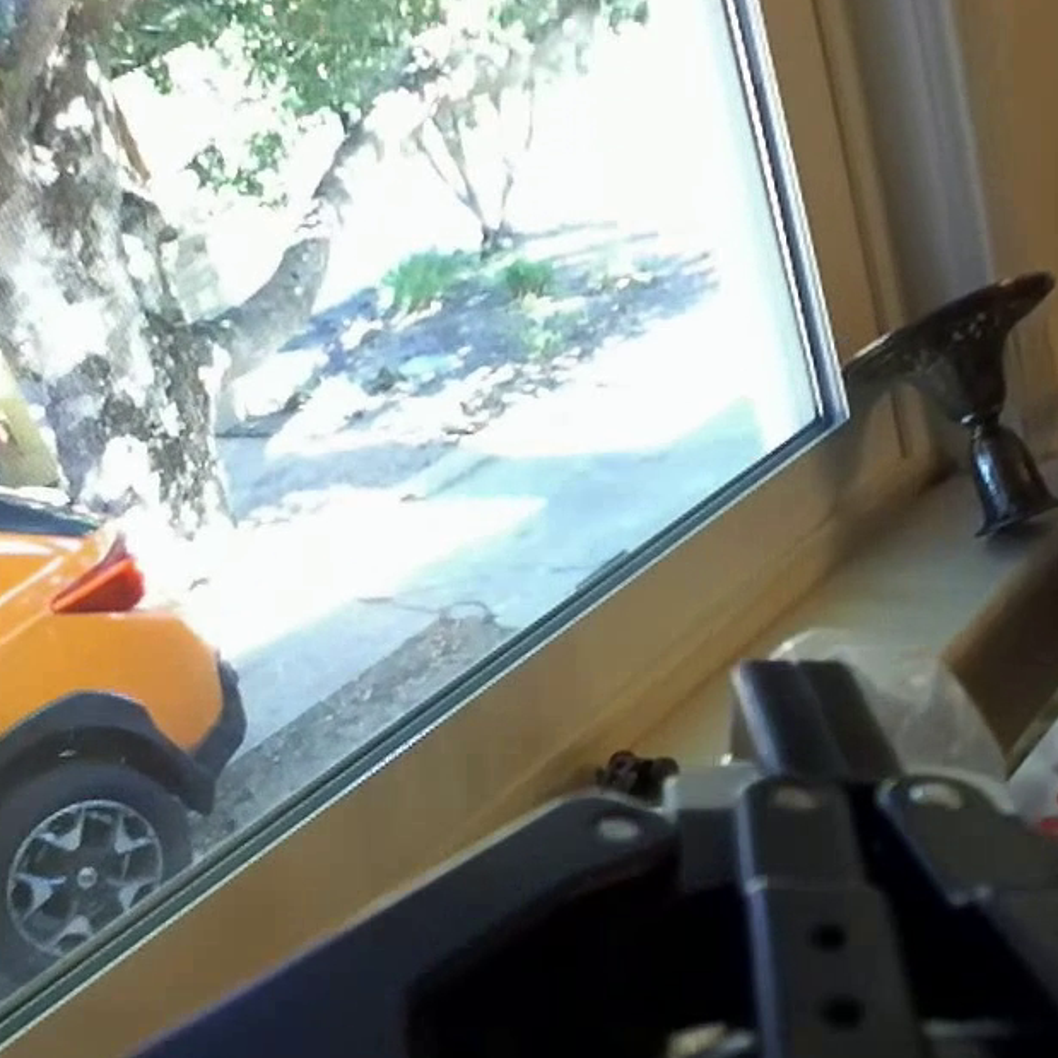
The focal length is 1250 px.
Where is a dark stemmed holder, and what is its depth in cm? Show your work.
Location: (939, 352)
Edge pixels: (937, 309), (1035, 514)
Size in the image = √((1035 - 937)² + (514 - 309)²) = 227 px
Physical size ≈ 9.5 cm
Distance from the camera = focal length · physical size / size in the image = 1250 · 9.5 / 227 = 52.3 cm
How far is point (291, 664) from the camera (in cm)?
41.9
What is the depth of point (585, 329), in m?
0.506
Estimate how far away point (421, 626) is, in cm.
45.5
